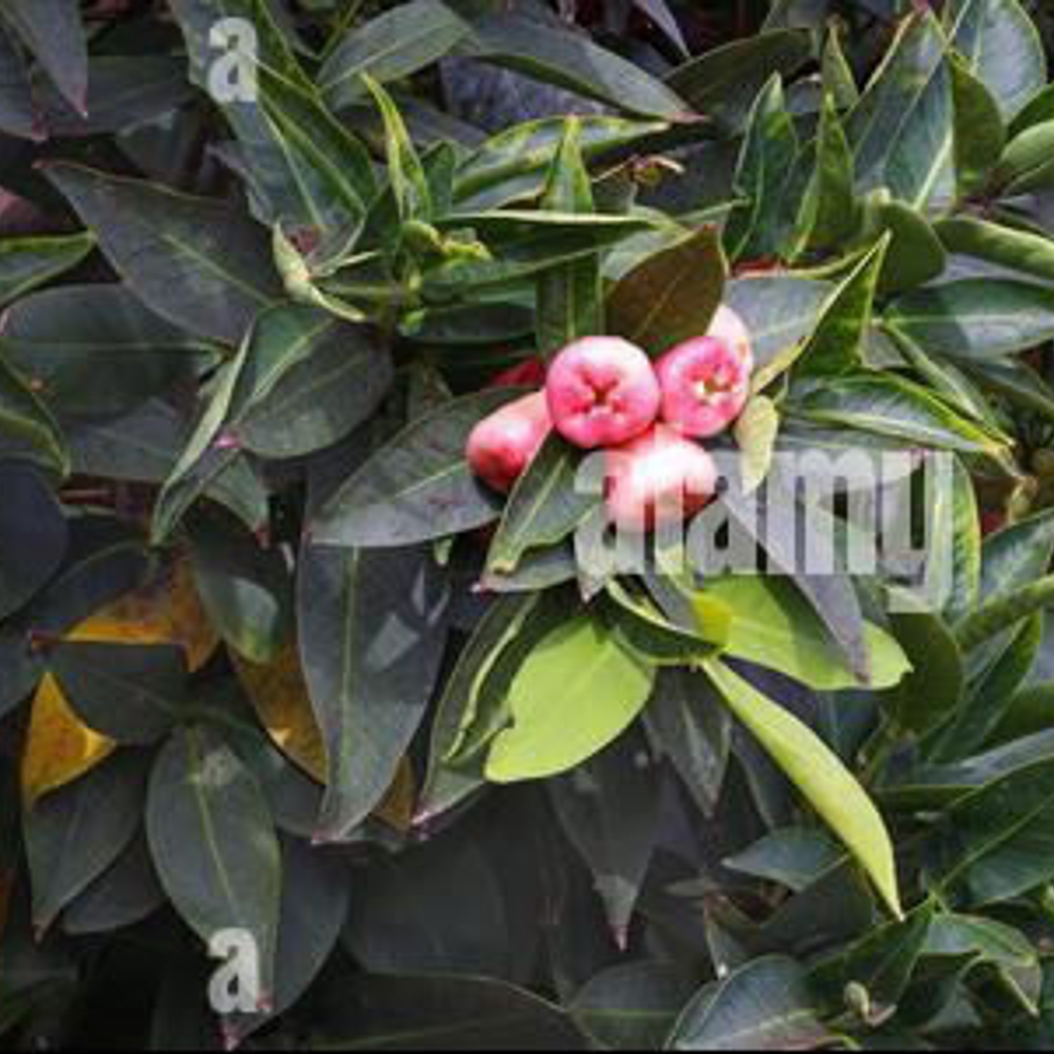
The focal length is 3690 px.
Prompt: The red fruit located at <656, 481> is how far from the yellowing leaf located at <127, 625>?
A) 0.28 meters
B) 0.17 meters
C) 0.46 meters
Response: A

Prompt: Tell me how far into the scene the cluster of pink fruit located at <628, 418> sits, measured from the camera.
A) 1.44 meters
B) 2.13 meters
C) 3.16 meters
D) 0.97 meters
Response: A

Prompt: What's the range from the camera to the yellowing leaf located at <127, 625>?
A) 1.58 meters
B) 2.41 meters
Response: A

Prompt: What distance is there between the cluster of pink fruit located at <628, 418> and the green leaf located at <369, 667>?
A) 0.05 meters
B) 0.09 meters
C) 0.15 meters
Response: C

